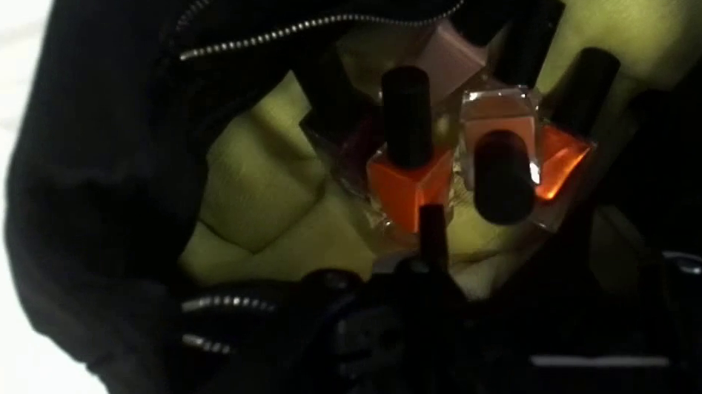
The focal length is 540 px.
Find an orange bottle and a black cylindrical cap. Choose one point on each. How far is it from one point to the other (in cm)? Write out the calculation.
Orange bottle: pixel (411, 167), depth ~ 20.1 cm
Black cylindrical cap: pixel (533, 30), depth ~ 21.8 cm
Difference in the image plane ~ 7.3 cm
Depth difference = 21.8 - 20.1 = 1.7 cm
Straight-line distance = sqrt(difference in the image plane**2 + depth difference**2) = sqrt(7.3**2 + 1.7**2) = 7.5 cm
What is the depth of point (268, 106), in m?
0.228
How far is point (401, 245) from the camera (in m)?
0.242
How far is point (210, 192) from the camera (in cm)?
23.4
